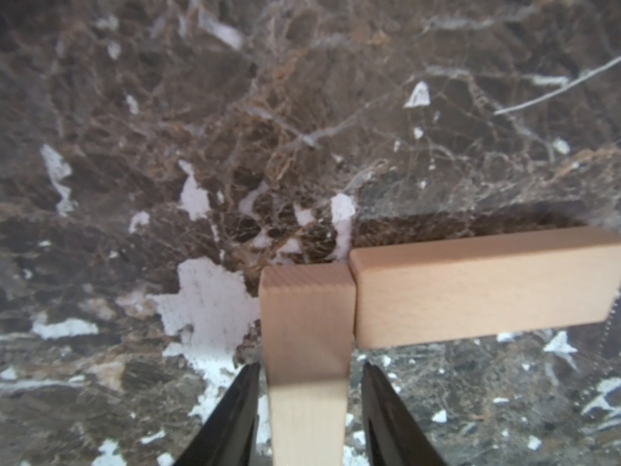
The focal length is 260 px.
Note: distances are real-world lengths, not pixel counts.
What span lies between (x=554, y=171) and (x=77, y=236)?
0.495ft

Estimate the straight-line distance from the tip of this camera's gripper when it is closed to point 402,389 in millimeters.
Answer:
47

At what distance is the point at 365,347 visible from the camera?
87 mm

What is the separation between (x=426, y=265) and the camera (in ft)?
0.259

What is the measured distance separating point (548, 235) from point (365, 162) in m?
0.066

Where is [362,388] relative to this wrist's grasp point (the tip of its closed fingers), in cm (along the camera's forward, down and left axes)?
(0.4, 0.5, -1.9)

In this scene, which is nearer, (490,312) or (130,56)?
(130,56)

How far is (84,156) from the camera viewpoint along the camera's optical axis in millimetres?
72

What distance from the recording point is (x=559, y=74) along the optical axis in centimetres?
7.3

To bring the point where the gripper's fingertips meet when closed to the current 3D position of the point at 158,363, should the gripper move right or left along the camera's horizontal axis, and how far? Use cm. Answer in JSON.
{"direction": "left", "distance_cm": 5.8}

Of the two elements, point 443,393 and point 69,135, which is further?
point 443,393

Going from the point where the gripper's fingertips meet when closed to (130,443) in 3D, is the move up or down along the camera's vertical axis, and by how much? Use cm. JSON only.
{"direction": "down", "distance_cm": 3.7}

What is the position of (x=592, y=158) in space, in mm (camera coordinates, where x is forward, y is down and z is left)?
(83, -22, -90)

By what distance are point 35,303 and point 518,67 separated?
0.163m

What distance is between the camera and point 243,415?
0.236 ft

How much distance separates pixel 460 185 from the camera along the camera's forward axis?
0.272 ft

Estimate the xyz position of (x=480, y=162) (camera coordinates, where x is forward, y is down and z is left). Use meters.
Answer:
(0.080, -0.021, -0.053)

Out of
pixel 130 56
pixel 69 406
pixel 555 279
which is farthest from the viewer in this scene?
pixel 69 406

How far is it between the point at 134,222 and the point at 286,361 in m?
0.062

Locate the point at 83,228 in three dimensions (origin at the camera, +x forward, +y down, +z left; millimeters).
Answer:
(79, -1, 69)

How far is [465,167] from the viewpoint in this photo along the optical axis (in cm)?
8.1

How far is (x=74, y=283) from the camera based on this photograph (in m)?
0.085

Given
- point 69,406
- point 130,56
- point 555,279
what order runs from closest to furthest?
point 130,56, point 555,279, point 69,406

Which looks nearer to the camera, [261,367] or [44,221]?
[44,221]

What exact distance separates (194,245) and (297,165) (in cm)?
4.1

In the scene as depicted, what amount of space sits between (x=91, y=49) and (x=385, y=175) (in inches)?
3.21

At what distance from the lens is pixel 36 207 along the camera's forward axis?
0.076 m
